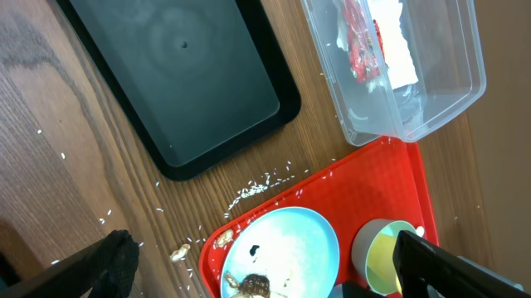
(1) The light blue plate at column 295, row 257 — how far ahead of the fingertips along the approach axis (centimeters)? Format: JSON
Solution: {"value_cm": 21.2}
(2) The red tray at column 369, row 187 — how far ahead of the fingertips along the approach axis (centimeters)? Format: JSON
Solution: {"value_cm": 30.5}
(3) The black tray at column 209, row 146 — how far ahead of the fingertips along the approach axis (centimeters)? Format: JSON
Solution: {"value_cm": 23.3}
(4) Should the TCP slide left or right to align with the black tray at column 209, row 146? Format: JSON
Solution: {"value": "left"}
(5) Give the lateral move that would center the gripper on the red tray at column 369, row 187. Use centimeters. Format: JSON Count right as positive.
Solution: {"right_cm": 17.3}
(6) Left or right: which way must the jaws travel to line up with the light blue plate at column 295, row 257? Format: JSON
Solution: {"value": "right"}
